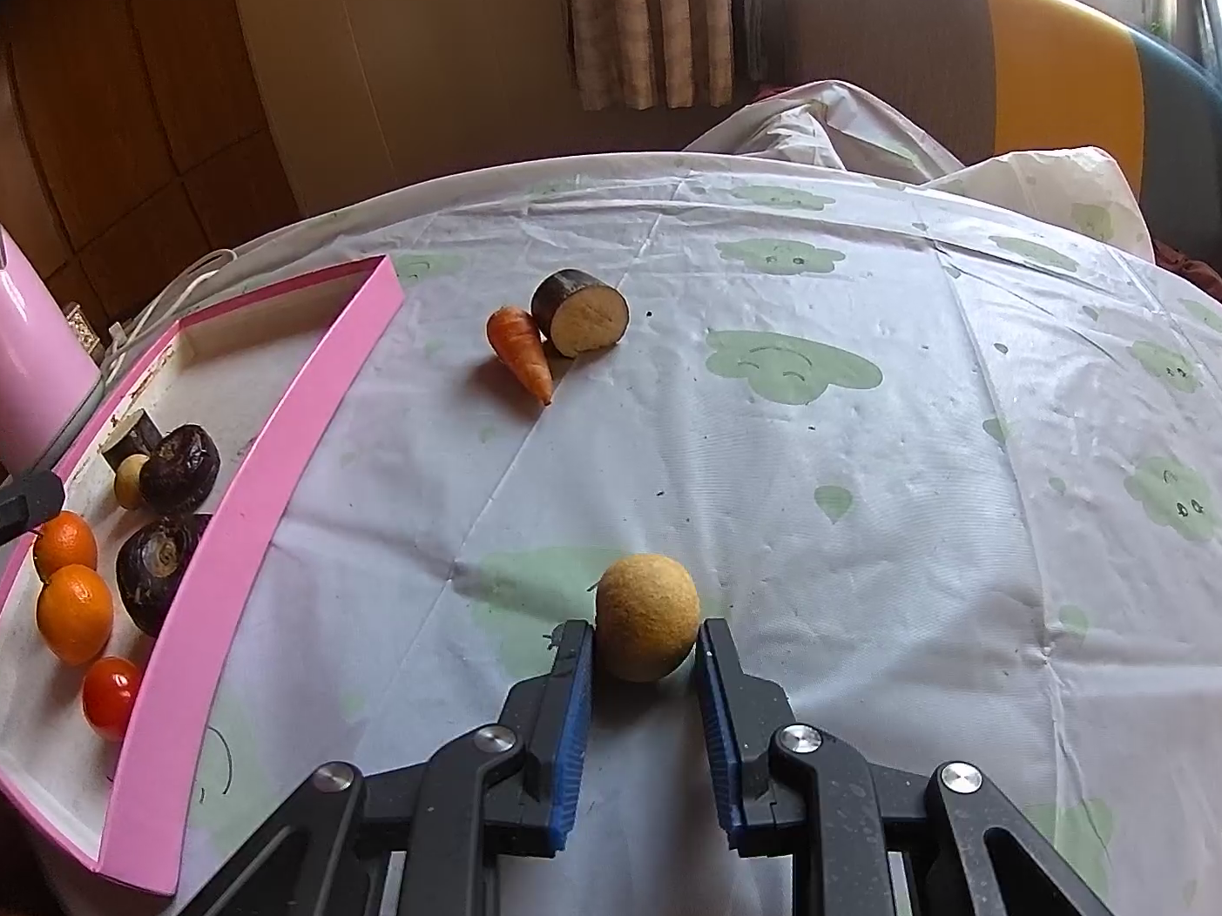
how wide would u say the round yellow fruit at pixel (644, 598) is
About 2.2cm

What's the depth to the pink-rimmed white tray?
About 23.7cm

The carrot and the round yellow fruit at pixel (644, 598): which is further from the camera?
The carrot

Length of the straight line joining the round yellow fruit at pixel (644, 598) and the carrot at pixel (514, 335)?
About 13.1cm

